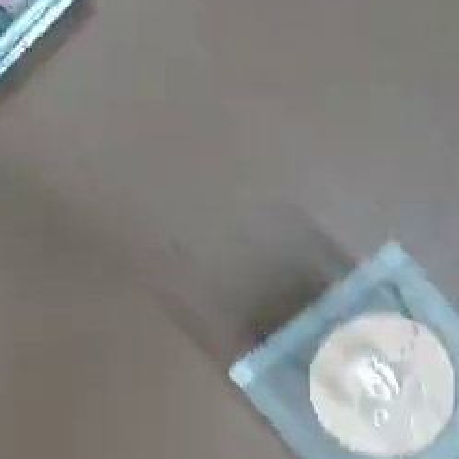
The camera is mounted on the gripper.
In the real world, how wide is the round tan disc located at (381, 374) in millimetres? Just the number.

82

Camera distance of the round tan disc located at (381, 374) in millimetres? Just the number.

417

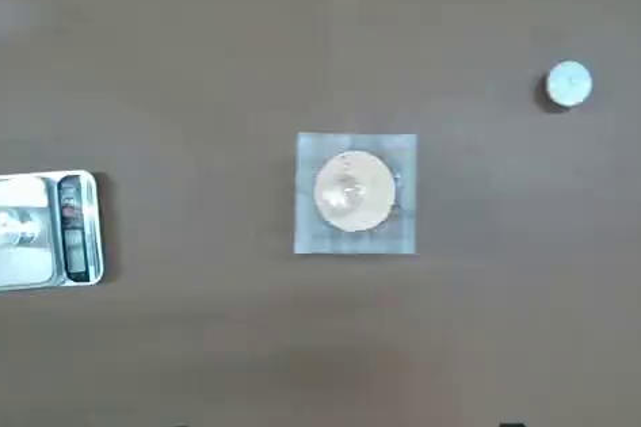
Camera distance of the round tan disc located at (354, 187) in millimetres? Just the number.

541

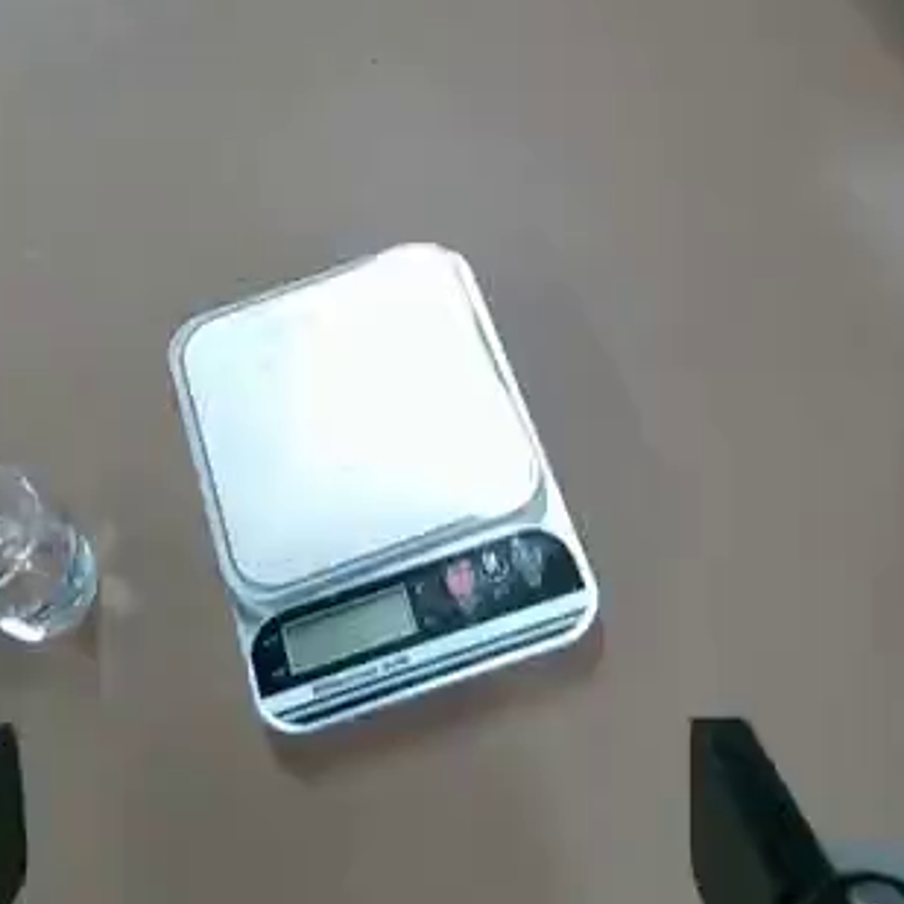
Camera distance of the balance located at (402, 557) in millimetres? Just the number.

474

